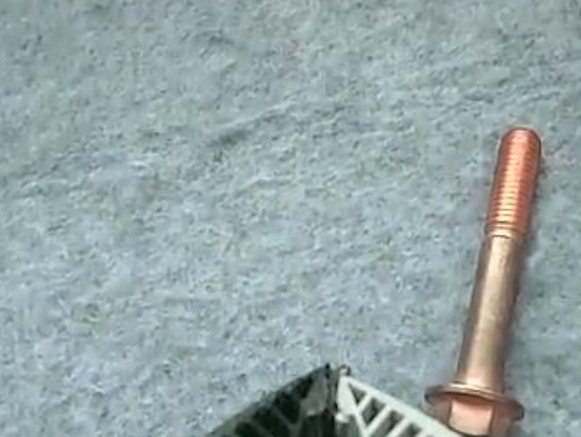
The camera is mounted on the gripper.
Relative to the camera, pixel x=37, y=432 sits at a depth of 19.9 centimeters.
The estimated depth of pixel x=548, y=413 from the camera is 15.9 centimeters.
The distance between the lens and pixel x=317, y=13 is 22.5 centimeters.
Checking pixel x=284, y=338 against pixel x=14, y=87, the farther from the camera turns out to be pixel x=14, y=87.
